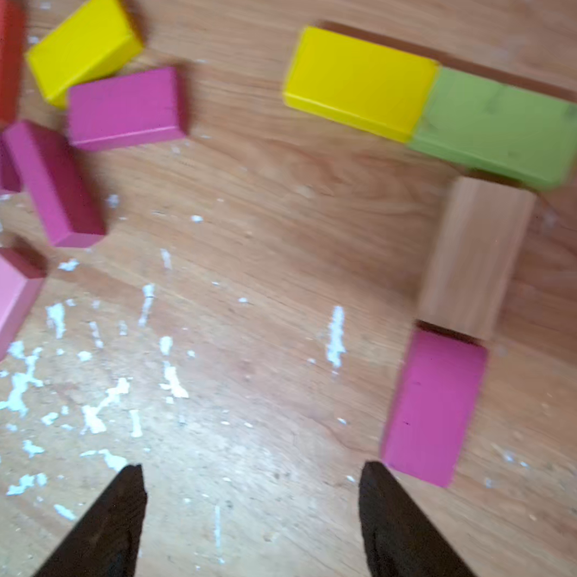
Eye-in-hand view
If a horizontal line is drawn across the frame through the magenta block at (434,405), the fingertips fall below it.
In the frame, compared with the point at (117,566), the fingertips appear higher.
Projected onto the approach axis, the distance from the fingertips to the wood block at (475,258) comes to 83 mm.
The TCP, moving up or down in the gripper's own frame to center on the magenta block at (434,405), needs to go 30 mm down.
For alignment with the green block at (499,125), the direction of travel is right.
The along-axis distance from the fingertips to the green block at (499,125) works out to 100 mm.
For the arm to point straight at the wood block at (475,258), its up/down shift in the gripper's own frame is 25 mm up.
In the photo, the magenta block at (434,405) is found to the right of the gripper.
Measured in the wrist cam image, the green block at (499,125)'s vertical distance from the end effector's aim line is 73 mm up.
